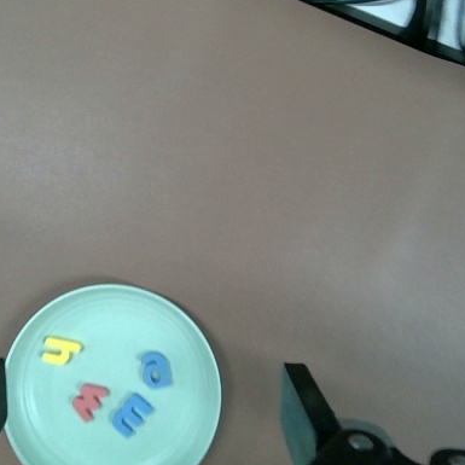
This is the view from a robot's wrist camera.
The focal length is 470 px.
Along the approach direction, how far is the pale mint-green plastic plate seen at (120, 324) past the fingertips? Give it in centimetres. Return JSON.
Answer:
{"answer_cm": 27.6}
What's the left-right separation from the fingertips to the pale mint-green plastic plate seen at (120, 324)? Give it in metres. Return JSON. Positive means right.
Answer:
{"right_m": -0.041}
